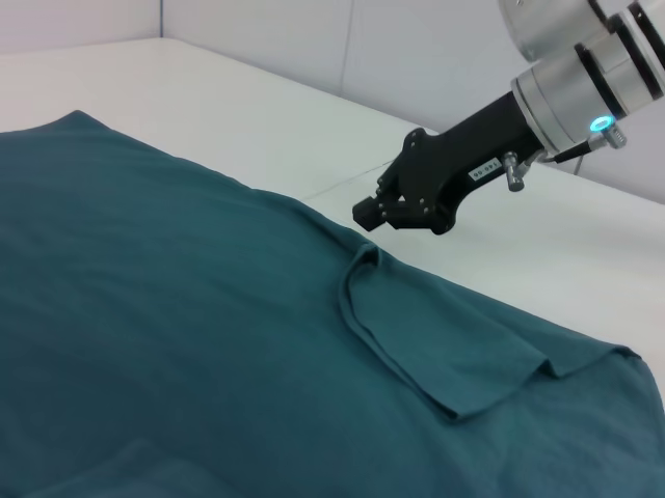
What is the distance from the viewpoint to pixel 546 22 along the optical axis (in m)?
0.40

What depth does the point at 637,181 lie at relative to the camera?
79.9 cm

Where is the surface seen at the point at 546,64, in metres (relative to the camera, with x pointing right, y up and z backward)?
(0.143, 0.122, -0.415)

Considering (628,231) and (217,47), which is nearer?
(628,231)

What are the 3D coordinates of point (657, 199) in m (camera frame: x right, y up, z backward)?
(0.412, 0.066, -0.794)

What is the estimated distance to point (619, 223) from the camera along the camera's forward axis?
0.71 metres

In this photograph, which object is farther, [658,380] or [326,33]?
[326,33]

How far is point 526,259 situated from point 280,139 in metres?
0.34

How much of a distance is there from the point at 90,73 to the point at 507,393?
754 millimetres

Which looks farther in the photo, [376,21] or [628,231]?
[376,21]

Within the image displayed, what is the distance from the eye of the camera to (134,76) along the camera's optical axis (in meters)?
0.93

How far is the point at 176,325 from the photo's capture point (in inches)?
17.46

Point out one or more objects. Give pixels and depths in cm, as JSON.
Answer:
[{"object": "pale wall", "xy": [416, 43], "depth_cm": 89.3}]

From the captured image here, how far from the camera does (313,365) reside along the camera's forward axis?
42.6 centimetres

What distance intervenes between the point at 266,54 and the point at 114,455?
0.83 m

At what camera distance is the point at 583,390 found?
1.439 feet

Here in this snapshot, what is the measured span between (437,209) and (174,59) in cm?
71.1

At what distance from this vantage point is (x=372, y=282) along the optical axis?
20.60 inches
